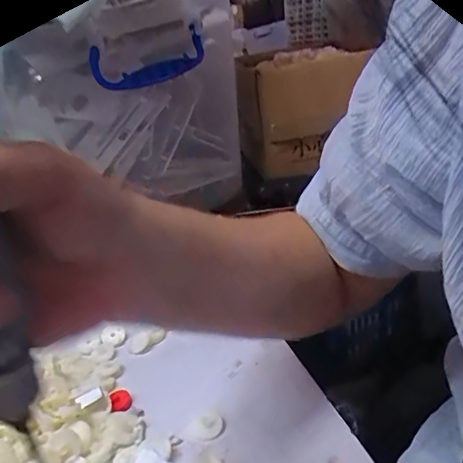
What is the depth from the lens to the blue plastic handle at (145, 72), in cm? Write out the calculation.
Edges: (92, 72), (203, 47)
Real size across the line of sight ≈ 13.3 cm
Size in the image = √((203 - 92)² + (72 - 47)²) = 114 px
Focal length ≈ 490 px
Depth = focal length × real size / size in the image = 490 × 13.3 / 114 = 57.2 cm
